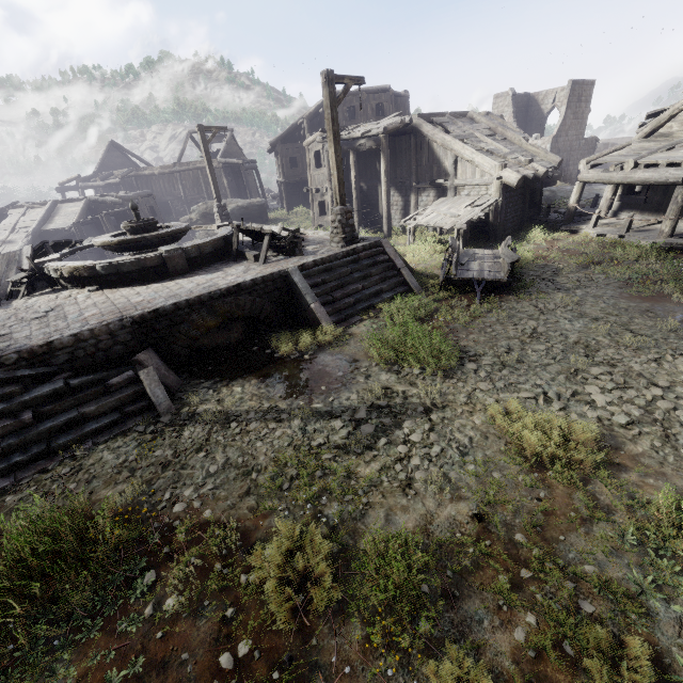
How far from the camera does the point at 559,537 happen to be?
12.9 feet

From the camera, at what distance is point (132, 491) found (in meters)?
5.17

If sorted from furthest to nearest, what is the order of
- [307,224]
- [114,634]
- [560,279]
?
[307,224]
[560,279]
[114,634]

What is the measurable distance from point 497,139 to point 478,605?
21.4m

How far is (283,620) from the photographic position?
135 inches

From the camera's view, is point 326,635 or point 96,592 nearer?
point 326,635

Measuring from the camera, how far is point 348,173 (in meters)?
21.6

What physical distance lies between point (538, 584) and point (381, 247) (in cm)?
976

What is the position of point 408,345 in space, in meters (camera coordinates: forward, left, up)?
(7.45, -1.45, -0.08)

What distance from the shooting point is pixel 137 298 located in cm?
873

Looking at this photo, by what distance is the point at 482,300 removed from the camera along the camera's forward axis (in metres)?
9.90

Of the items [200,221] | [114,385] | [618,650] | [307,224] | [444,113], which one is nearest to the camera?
[618,650]

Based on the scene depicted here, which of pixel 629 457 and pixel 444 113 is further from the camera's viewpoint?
pixel 444 113

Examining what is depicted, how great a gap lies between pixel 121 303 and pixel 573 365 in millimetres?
10343

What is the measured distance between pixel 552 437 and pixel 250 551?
14.9 ft

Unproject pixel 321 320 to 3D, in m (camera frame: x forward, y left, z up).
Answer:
(9.13, 0.53, 0.56)

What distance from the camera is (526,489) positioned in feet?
14.8

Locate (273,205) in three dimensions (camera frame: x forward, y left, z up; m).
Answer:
(45.19, 8.97, 18.00)

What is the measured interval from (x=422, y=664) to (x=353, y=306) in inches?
315

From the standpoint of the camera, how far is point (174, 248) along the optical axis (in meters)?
10.0

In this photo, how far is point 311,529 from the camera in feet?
13.5

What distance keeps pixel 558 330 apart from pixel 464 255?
448cm

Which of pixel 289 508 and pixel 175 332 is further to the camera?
pixel 175 332
